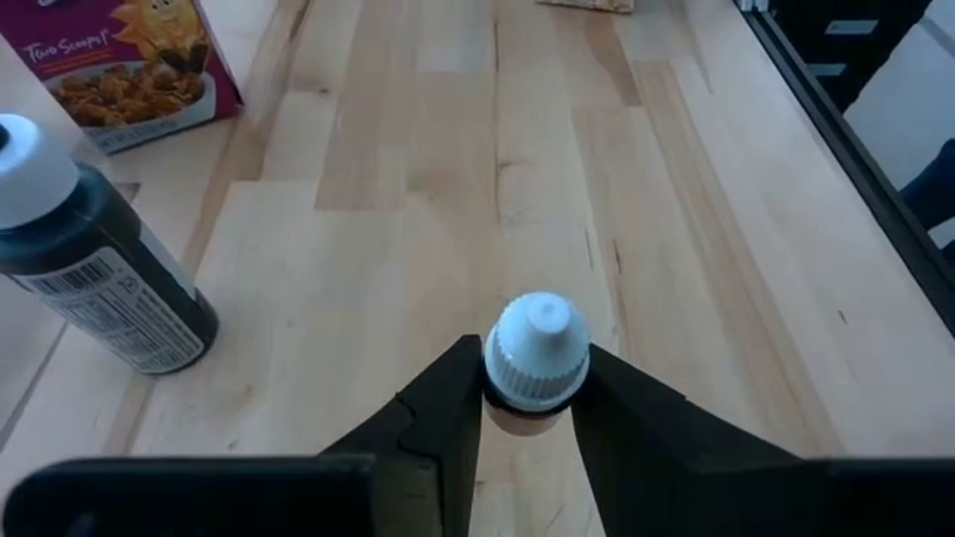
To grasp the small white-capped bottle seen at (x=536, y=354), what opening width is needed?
0.018 metres.

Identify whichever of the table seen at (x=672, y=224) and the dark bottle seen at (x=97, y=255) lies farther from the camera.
The table.

